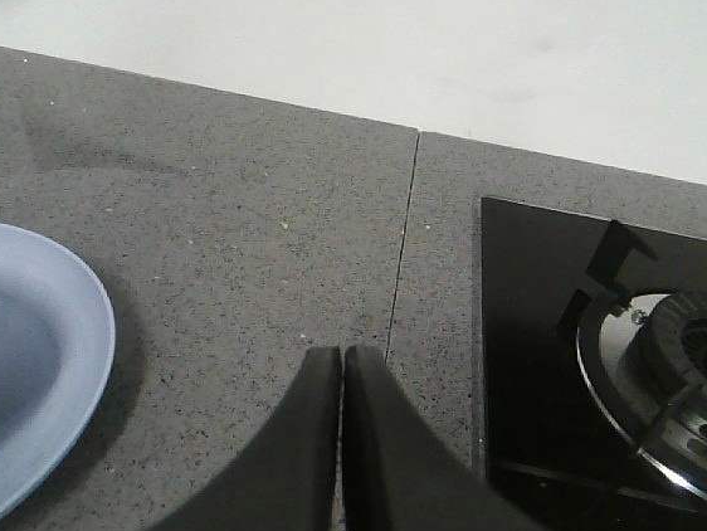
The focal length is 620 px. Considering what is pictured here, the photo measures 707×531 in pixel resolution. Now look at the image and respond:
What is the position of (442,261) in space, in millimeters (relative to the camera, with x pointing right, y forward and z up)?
(64, 455, 3)

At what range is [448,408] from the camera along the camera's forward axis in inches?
14.06

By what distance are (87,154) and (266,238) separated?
6.80 inches

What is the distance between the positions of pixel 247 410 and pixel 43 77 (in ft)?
1.377

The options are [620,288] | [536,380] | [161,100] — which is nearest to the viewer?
[536,380]

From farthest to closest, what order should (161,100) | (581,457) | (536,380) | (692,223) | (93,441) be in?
(161,100) → (692,223) → (536,380) → (581,457) → (93,441)

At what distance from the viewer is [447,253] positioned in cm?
46.2

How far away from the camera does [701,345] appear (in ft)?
1.245

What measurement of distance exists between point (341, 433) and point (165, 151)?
0.453 m

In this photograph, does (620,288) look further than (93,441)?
Yes

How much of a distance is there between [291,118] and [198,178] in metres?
0.128

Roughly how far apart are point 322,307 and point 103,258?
0.148 metres

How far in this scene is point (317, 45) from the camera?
0.559 m

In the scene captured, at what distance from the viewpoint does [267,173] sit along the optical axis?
0.511m

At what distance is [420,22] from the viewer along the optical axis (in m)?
0.530

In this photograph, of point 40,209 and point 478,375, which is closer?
point 478,375

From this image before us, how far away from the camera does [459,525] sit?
65 millimetres

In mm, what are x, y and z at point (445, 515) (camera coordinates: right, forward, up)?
(10, 68, -26)

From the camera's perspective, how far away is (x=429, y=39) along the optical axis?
0.538 m

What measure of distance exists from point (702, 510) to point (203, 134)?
445mm

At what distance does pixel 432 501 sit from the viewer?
0.231 feet

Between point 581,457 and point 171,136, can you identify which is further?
point 171,136

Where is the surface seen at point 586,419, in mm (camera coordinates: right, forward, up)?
(129, 356, -85)
